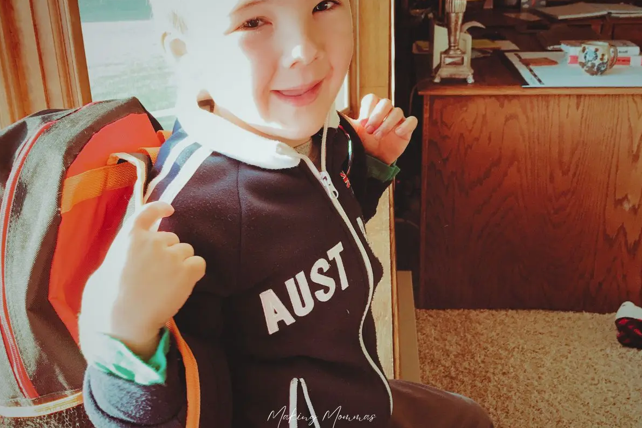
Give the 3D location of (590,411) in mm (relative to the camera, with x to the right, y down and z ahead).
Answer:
(646, 474, 1428)

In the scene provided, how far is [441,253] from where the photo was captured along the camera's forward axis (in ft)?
5.83

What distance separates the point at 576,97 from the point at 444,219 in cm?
48

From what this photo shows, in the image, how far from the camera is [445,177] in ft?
5.52

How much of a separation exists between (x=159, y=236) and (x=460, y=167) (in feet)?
4.22

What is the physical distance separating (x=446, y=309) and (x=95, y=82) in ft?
4.13

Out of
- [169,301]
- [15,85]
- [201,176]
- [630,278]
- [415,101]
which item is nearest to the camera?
[169,301]

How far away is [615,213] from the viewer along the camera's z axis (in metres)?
1.66

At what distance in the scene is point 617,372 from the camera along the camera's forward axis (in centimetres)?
156

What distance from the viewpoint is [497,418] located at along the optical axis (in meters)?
1.41

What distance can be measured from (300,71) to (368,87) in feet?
3.31

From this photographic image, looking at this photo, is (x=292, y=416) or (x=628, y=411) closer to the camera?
(x=292, y=416)

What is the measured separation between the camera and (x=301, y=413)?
667 millimetres

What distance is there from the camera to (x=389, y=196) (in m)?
1.70

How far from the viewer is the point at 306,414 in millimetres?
673

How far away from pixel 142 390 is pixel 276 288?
194mm

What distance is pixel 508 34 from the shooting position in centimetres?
244

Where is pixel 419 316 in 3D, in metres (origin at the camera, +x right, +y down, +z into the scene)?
(0.30, 0.31, 1.81)

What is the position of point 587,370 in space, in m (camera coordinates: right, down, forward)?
(0.70, 0.41, 1.56)

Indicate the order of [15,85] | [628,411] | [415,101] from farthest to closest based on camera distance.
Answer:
[415,101]
[628,411]
[15,85]

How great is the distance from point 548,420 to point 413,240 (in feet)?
3.18

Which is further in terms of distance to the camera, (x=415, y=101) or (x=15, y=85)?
(x=415, y=101)

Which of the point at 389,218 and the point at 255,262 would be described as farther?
the point at 389,218
